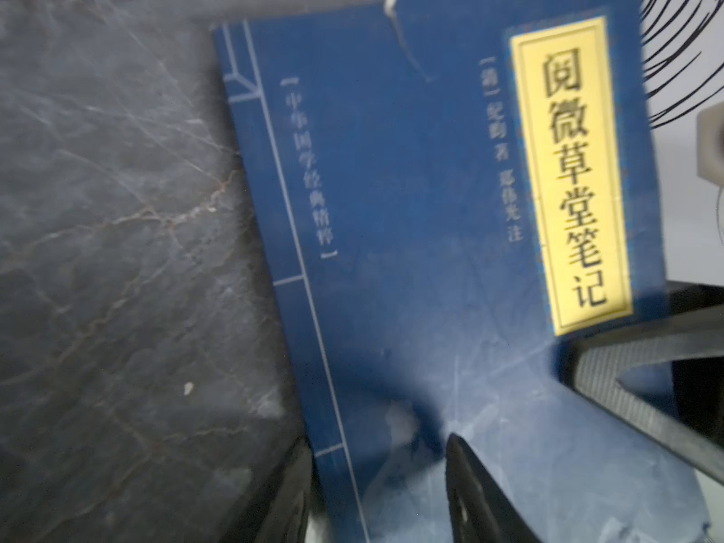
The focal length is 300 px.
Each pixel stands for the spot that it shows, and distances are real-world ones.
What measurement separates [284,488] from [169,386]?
0.123 feet

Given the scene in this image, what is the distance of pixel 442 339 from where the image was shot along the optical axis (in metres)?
0.094

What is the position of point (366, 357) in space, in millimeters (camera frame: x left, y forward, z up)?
(-2, 93, -25)

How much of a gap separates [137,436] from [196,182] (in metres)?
0.062

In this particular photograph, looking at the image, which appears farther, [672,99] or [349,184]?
[672,99]

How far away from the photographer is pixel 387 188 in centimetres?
8.9

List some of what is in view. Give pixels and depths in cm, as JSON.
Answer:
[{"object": "blue book", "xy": [419, 188], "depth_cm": 9.0}]

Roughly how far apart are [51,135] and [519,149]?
0.392ft

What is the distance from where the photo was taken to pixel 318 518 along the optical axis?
3.80 inches

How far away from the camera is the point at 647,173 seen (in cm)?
9.3

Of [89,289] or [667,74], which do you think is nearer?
[89,289]

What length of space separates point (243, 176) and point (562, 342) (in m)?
0.116

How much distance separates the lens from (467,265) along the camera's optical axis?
3.71 inches

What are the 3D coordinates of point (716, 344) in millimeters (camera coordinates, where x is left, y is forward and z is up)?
(-110, 86, -21)

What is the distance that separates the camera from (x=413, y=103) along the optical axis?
3.44 inches

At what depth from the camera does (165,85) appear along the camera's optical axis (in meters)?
0.086

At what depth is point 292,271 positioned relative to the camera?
0.090 m
